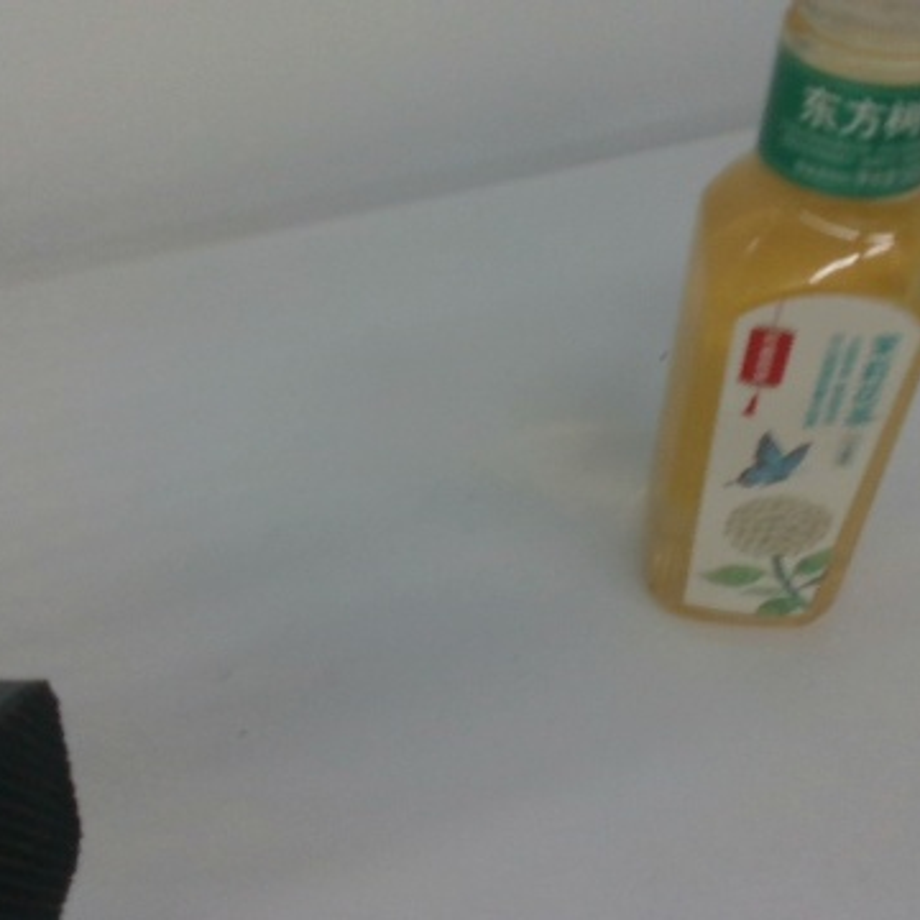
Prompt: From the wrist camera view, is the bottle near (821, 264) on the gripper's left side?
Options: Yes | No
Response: No

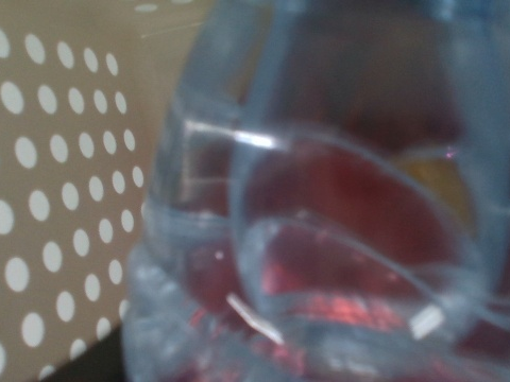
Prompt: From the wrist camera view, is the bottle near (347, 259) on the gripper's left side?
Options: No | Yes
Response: No

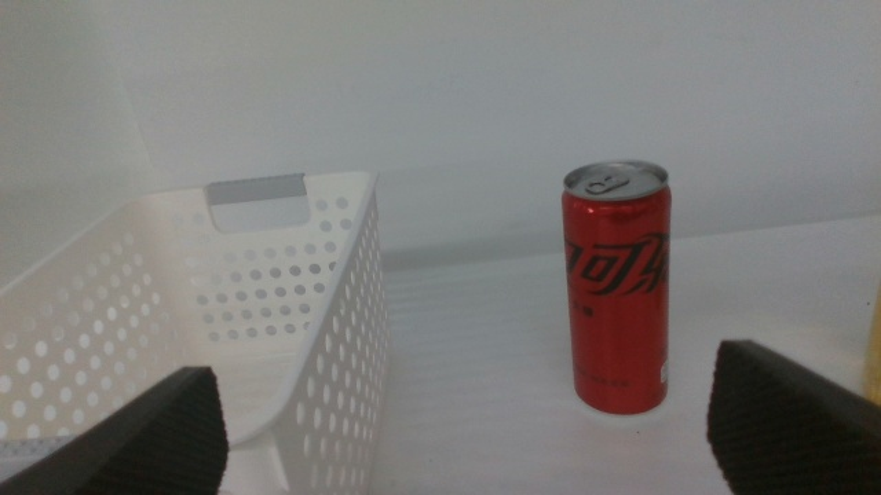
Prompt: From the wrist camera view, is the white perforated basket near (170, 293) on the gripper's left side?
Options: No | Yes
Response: Yes

